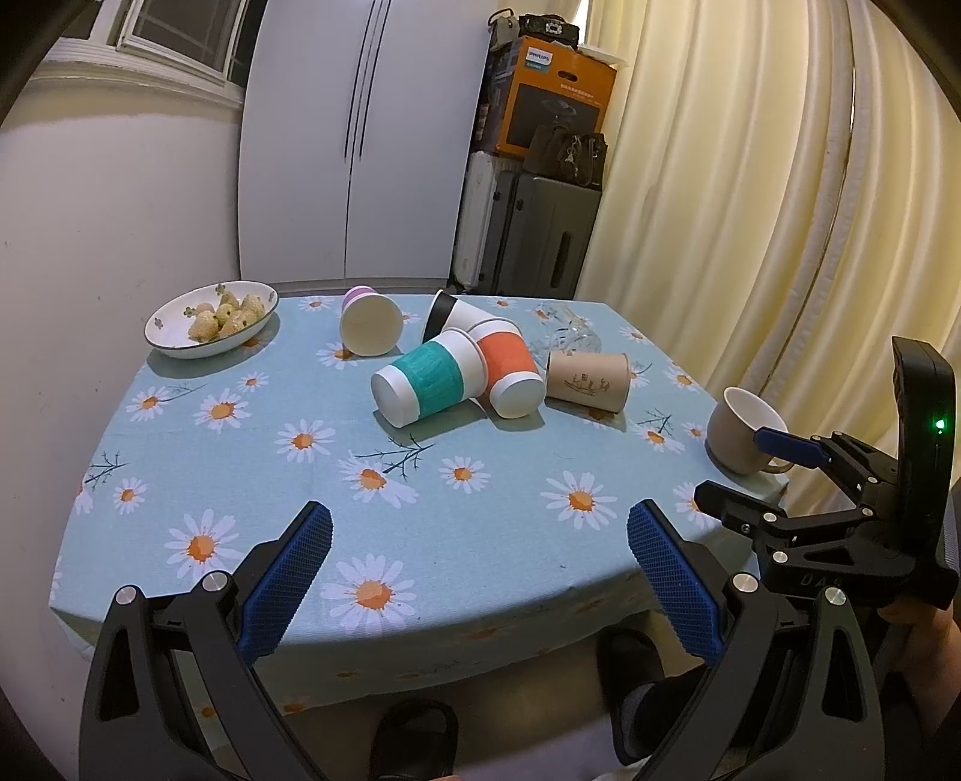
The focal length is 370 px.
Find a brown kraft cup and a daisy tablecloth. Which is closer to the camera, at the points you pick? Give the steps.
Brown kraft cup: pixel (589, 380), depth ≈ 38.0 cm
Daisy tablecloth: pixel (421, 529), depth ≈ 25.7 cm
Depths: 25.7 < 38.0
Answer: daisy tablecloth
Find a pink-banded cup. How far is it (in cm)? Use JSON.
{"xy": [370, 322], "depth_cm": 40.4}
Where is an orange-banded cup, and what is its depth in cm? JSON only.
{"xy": [508, 376], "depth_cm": 34.7}
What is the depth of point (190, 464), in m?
0.247
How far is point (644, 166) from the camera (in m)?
1.033
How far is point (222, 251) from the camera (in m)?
1.150
